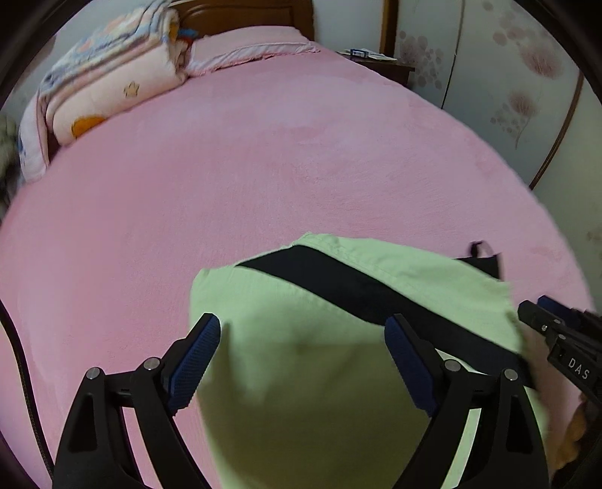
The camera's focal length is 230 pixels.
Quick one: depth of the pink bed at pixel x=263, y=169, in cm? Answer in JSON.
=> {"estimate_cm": 28.1}
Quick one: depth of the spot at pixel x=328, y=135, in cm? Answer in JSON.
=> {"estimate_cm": 32.5}
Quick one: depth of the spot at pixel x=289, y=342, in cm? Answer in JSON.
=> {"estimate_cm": 13.1}
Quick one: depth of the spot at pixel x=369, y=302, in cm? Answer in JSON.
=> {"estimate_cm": 14.6}
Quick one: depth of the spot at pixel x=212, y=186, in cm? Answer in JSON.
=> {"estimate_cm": 26.8}
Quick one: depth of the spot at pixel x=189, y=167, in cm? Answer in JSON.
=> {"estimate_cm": 29.6}
